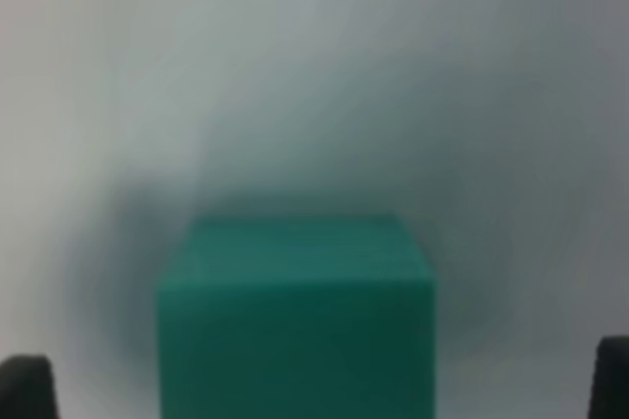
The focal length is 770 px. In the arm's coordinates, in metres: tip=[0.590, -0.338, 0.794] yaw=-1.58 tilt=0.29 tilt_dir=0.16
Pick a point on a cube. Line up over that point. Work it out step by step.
Cube: at (296, 355)
Spot straight below the gripper: (307, 382)
Gap right in the picture: about -0.002 m
Gap up in the picture: about 0.008 m
Picture right, in the arm's axes = (cos(yaw), sin(yaw)) = (cos(-1.58), sin(-1.58)) = (-0.009, -1.000)
Picture up, in the arm's axes = (-sin(yaw), cos(yaw)) = (1.000, -0.009)
Move = gap right * picture right + gap up * picture up = -0.002 * (-0.009, -1.000) + 0.008 * (1.000, -0.009) = (0.008, 0.002) m
New position = tip + move = (0.590, -0.338) + (0.008, 0.002) = (0.598, -0.336) m
Distance to move = sqrt(0.008^2 + 0.002^2) = 0.008 m
Lined up to begin with (within 0.02 m)? 0.008 < 0.02, so yes
